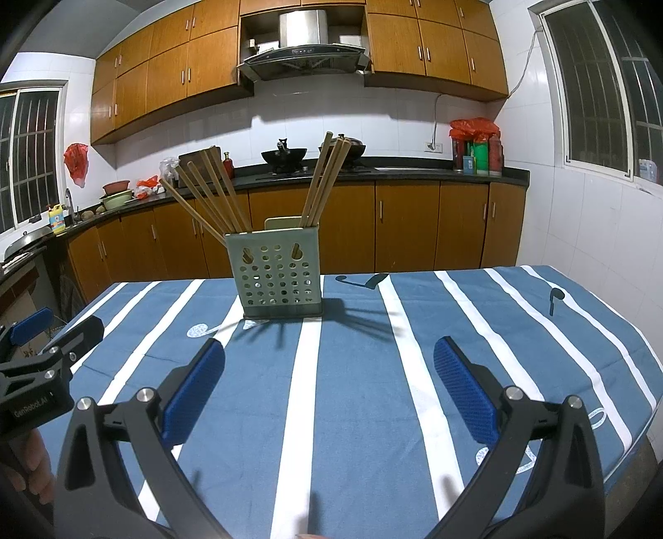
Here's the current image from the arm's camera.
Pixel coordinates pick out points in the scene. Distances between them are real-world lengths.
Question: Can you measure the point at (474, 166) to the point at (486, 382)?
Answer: 6.8 feet

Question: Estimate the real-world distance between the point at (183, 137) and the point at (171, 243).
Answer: 3.3 feet

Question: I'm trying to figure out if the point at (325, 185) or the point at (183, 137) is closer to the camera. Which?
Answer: The point at (325, 185)

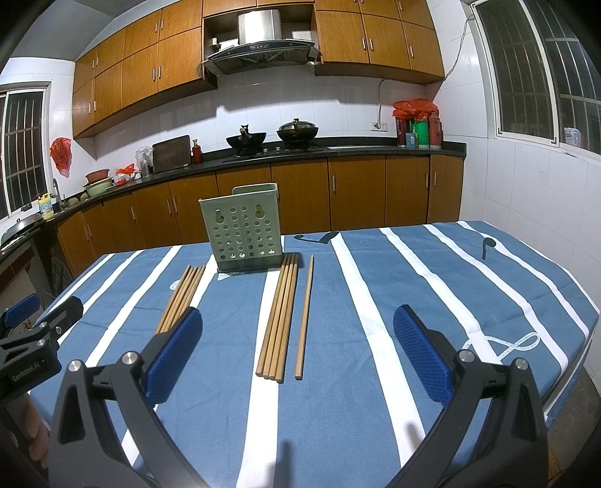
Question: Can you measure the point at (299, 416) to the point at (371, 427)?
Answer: 0.2 feet

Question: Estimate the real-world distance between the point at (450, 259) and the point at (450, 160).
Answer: 5.1 feet

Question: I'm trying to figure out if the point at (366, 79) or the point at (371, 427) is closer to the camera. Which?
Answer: The point at (371, 427)

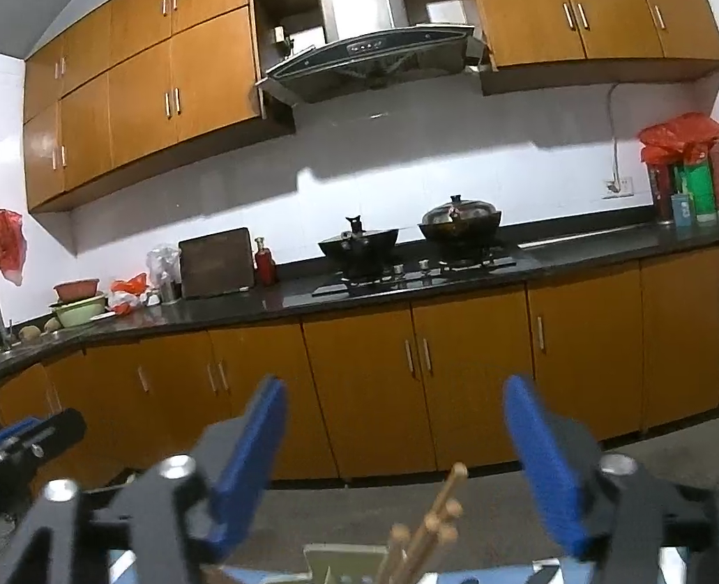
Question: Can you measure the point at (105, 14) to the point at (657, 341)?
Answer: 9.6 feet

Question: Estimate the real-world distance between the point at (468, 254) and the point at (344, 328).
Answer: 1.8 feet

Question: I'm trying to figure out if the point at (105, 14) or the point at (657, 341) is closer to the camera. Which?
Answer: The point at (657, 341)

